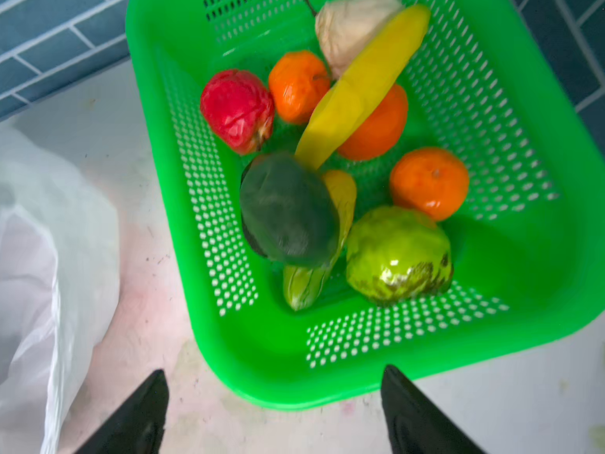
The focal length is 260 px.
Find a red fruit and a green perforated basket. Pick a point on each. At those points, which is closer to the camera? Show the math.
Red fruit: at (237, 110), depth ≈ 24.0 cm
Green perforated basket: at (578, 228), depth ≈ 15.4 cm
Depths: 15.4 < 24.0
Answer: green perforated basket
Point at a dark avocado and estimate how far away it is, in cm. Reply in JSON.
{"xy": [288, 211], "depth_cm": 16.3}
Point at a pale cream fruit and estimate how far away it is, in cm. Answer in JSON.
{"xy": [346, 22], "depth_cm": 22.7}
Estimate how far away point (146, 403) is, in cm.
7.8
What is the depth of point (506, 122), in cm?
18.4
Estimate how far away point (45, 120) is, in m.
0.386
